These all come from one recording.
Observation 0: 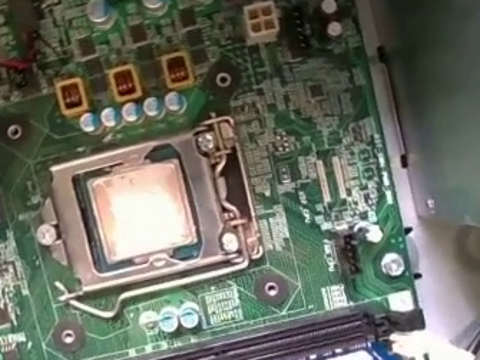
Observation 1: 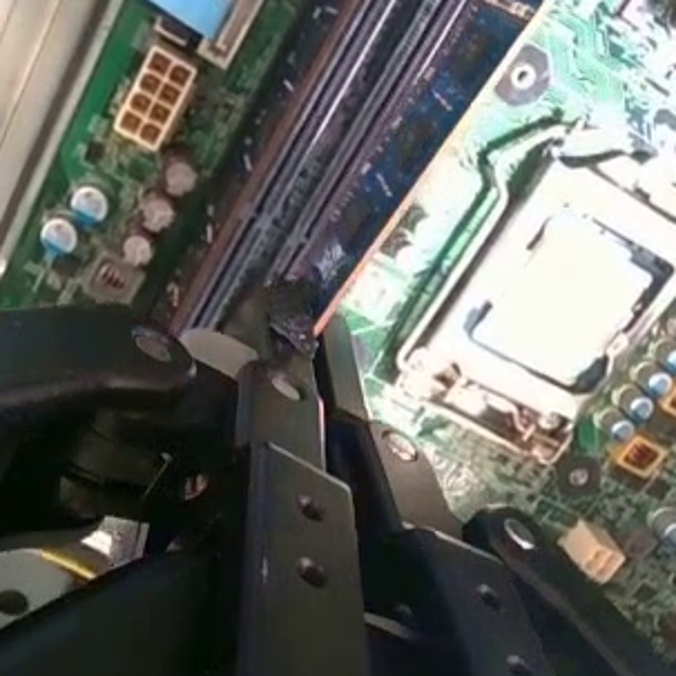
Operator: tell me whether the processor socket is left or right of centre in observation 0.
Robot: left
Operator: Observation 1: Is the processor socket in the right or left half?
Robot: right
